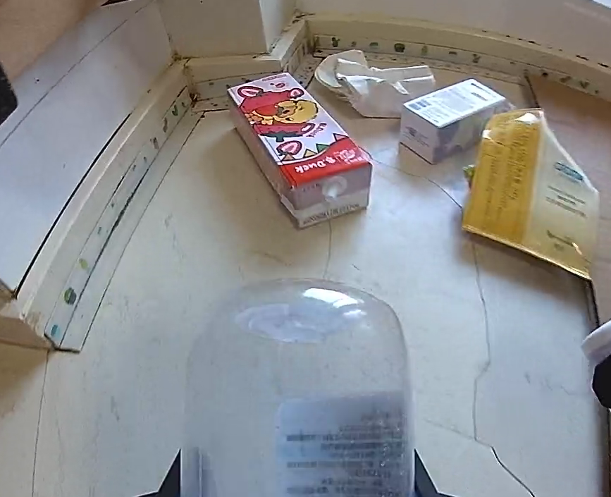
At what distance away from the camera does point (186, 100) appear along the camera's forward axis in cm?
37.6

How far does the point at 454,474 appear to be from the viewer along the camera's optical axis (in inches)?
6.88

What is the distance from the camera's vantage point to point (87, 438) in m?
0.20

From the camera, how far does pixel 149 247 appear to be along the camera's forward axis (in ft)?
0.91

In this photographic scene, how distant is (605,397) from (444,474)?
3.58 inches

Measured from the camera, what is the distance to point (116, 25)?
27.5cm

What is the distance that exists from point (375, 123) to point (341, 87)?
3.9 centimetres

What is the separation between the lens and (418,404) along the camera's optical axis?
199mm

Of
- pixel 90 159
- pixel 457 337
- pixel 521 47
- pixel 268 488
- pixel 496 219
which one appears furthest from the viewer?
pixel 521 47

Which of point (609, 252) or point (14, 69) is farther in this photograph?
point (609, 252)

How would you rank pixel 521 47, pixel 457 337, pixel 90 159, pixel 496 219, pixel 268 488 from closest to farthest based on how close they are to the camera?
pixel 268 488, pixel 457 337, pixel 496 219, pixel 90 159, pixel 521 47

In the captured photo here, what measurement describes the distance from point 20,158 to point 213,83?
0.21 m

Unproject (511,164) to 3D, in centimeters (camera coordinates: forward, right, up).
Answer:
(25.7, 13.1, 6.0)

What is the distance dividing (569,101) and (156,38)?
382 millimetres

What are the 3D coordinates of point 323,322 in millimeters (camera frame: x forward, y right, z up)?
(88, 4, -15)

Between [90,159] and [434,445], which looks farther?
[90,159]

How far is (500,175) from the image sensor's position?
25.6 cm

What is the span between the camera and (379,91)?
321 millimetres

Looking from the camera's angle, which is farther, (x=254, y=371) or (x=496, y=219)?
(x=496, y=219)

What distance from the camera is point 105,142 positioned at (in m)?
0.29

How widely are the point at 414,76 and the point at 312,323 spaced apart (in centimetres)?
30.8

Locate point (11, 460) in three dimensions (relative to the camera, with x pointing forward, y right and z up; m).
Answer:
(0.189, -0.175, -0.114)

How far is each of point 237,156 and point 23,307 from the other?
0.621ft
